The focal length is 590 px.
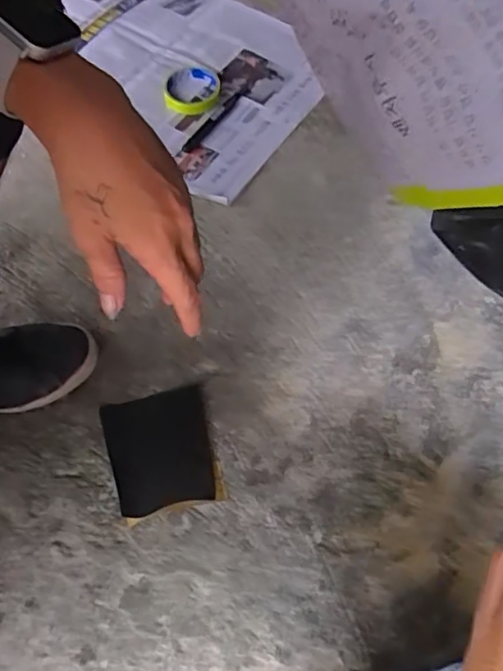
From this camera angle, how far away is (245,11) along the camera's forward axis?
3.262 feet

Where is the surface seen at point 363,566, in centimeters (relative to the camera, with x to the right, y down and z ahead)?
(11.4, 23.8, 60.4)

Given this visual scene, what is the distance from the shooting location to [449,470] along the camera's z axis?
66.1cm

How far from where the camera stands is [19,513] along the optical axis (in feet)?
2.014

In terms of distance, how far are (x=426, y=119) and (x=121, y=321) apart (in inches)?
21.76

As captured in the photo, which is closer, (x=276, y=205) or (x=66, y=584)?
(x=66, y=584)

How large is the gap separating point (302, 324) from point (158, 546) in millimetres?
312

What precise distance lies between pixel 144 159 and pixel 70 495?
40.3cm

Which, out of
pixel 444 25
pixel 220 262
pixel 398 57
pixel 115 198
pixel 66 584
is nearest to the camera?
pixel 444 25

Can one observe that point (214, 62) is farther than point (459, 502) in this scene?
Yes

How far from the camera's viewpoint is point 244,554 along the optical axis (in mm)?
602

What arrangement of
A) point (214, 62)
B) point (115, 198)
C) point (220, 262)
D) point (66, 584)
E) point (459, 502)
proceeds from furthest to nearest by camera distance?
point (214, 62) > point (220, 262) > point (459, 502) > point (66, 584) > point (115, 198)

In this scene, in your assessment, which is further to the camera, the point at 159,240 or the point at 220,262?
the point at 220,262

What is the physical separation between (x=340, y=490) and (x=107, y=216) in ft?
1.364

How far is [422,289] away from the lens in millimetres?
767

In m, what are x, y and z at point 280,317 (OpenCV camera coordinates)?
(0.035, -0.022, 0.741)

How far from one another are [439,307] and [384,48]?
1.900 feet

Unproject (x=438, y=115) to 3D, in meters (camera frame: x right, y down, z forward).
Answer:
(0.066, -0.078, 0.213)

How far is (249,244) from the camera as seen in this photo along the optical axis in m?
0.795

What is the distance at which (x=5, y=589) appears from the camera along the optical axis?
0.576 metres

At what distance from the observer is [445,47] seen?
0.637 feet

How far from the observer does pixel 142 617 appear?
569 millimetres

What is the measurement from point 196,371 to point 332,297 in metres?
0.201
